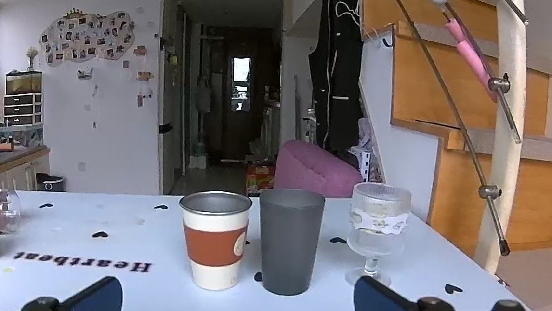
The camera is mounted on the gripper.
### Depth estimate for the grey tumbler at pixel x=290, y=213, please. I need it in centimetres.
Approximately 37.9 centimetres

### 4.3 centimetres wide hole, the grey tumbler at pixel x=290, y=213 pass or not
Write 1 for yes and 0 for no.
0

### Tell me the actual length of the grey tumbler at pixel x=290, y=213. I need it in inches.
Approximately 5.0 inches

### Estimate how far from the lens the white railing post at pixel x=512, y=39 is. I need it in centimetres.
Approximately 39.9 centimetres

